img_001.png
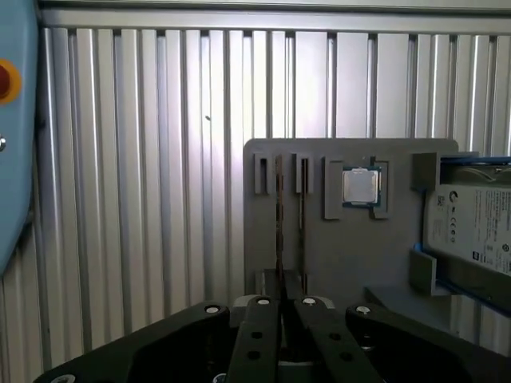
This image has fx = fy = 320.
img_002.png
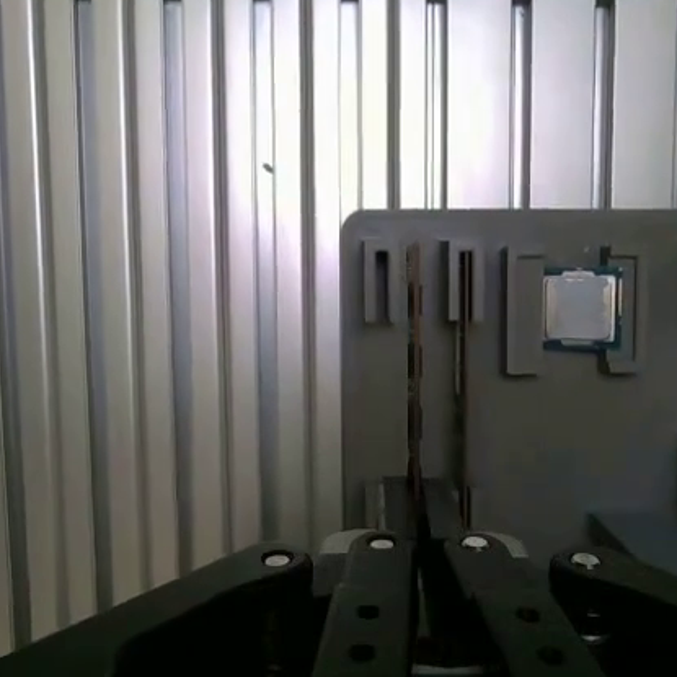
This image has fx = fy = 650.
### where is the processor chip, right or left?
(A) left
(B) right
B

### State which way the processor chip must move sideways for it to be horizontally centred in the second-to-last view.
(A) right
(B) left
B

